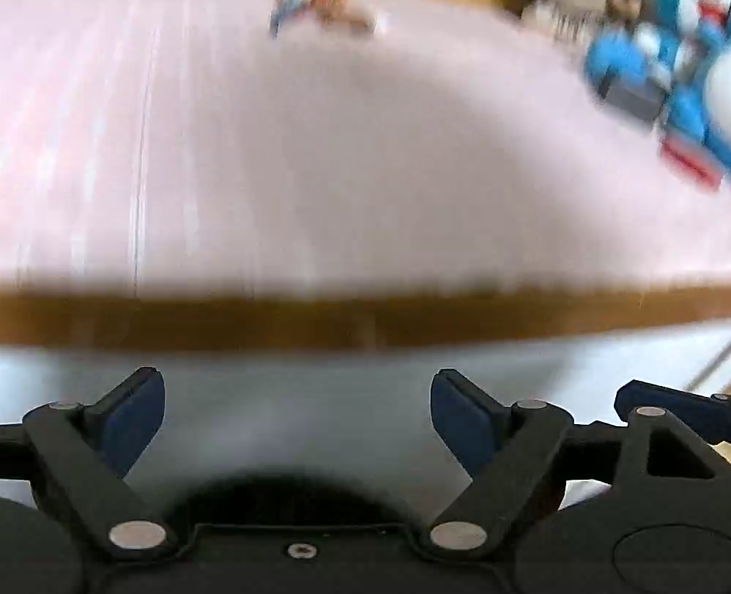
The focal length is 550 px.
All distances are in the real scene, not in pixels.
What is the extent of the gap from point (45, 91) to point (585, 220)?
0.319 metres

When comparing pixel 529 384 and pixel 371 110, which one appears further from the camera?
pixel 529 384

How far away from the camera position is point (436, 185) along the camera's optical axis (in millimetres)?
282

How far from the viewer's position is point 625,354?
17.14 inches

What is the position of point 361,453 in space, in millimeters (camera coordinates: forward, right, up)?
(421, -1, -124)

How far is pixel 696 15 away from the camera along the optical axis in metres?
0.530

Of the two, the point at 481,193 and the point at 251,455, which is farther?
the point at 251,455

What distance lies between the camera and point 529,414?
0.104 metres

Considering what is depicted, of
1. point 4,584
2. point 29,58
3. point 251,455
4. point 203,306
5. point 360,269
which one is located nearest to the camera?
point 4,584

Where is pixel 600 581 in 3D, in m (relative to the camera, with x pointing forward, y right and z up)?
(0.052, 0.028, -0.033)

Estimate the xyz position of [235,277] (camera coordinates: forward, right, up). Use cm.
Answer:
(19.9, -4.8, 0.7)

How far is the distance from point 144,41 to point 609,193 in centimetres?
33.6

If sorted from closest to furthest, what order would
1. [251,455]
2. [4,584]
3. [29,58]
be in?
[4,584] < [29,58] < [251,455]

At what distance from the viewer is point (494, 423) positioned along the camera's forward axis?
112mm

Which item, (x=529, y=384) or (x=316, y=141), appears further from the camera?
(x=529, y=384)

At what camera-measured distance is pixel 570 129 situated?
418 millimetres

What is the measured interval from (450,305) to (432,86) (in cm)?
21.8

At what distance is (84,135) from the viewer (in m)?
0.229

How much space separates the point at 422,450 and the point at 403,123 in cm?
26.3

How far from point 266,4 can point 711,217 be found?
440 millimetres

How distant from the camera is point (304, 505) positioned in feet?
1.388

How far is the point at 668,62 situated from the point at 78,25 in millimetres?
660

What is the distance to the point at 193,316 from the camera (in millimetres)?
197
